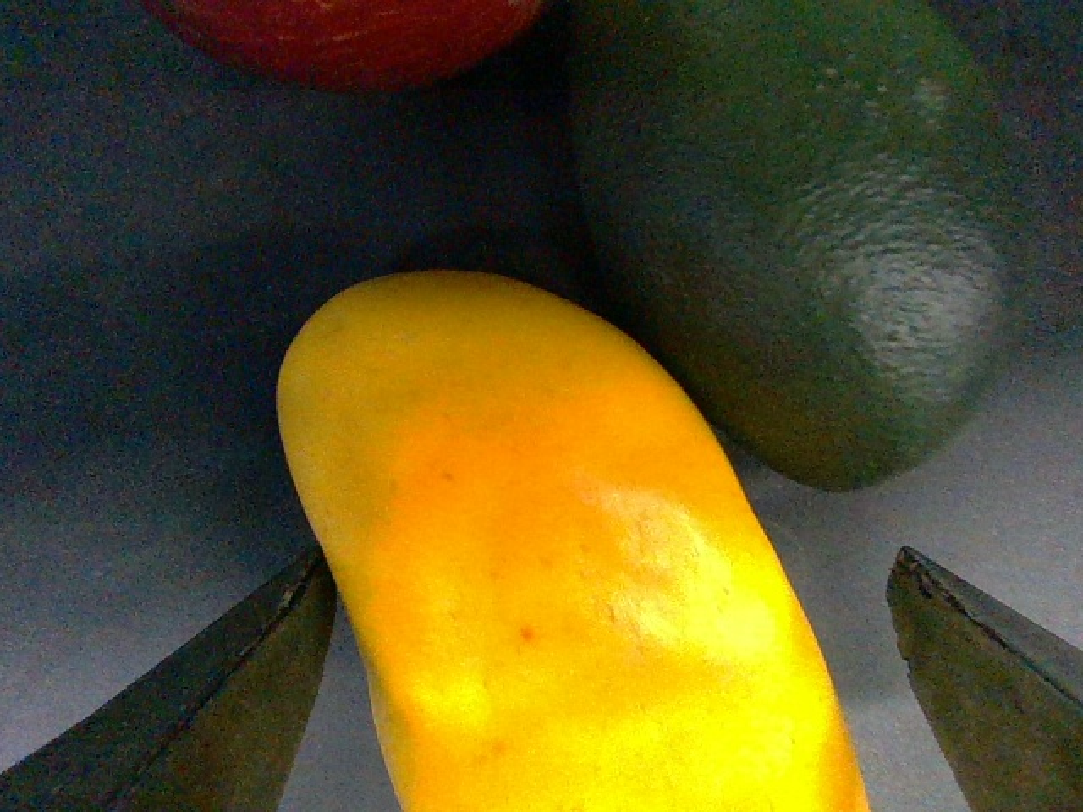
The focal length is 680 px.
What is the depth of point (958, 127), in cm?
7.9
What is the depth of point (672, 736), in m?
0.074
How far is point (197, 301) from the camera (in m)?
0.125
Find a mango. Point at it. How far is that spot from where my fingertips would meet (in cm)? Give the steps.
Where the fingertips would meet: at (594, 565), depth ≈ 10.0 cm
Mango: at (559, 628), depth ≈ 7.5 cm
Forward = object depth - fingertip depth = 7.5 - 10.0 = -2.5 cm
Right of the fingertips ≈ -0.6 cm
Down from the fingertips ≈ 0.1 cm
Total distance = √(forward² + right² + down²) = √((-2.5)² + (-0.6)² + 0.1²) = 2.6 cm
